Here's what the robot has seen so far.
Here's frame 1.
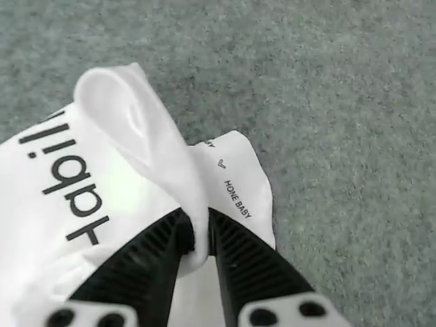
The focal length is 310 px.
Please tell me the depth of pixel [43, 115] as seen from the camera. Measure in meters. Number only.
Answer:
0.172
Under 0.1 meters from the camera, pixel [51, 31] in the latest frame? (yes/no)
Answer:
no
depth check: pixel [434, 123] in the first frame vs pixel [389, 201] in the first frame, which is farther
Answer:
pixel [434, 123] in the first frame
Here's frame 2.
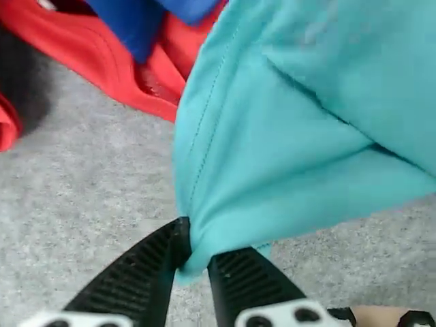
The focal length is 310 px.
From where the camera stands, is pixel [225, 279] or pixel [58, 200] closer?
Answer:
pixel [225, 279]
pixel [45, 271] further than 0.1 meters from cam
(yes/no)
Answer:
yes
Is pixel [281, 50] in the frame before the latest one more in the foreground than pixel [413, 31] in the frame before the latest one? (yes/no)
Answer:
yes
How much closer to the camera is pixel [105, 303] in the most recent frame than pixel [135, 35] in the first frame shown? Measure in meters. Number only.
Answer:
0.122
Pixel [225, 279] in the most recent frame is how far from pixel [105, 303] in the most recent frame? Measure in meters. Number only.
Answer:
0.035
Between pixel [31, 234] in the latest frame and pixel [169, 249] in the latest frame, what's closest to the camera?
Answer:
pixel [169, 249] in the latest frame
